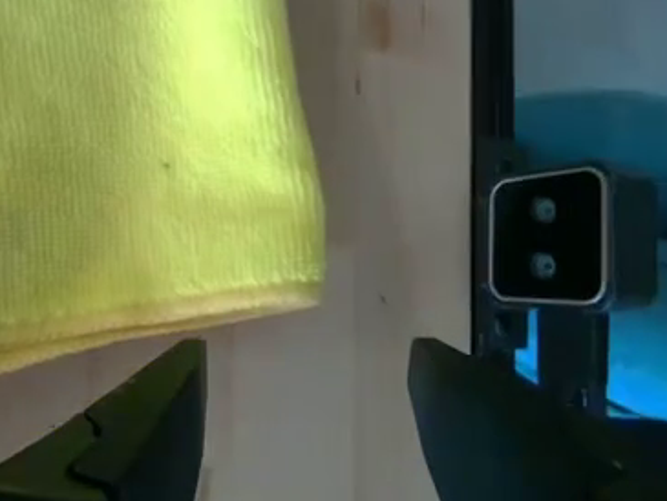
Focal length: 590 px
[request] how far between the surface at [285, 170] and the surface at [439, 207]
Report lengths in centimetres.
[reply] About 7.5 cm
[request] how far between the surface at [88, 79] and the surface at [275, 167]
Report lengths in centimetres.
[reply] About 5.6 cm
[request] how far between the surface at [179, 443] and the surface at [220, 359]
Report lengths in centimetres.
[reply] About 9.7 cm
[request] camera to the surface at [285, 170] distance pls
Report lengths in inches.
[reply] About 6.6 in
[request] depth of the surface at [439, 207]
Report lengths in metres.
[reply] About 0.221 m
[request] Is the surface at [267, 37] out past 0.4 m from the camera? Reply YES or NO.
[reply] NO
